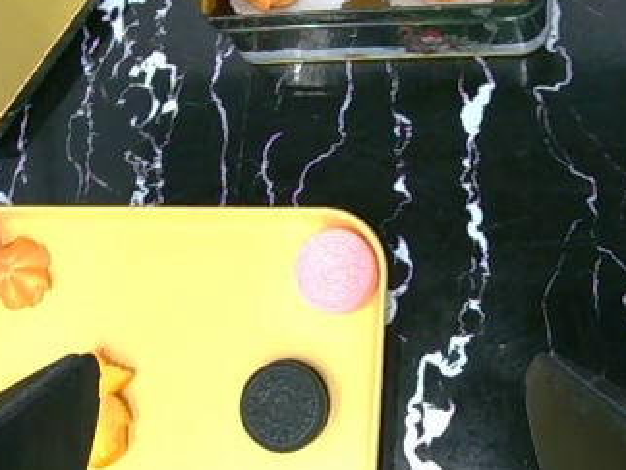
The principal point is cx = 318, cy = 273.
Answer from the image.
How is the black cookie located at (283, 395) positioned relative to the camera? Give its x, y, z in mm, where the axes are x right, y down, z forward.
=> -18, 61, 381
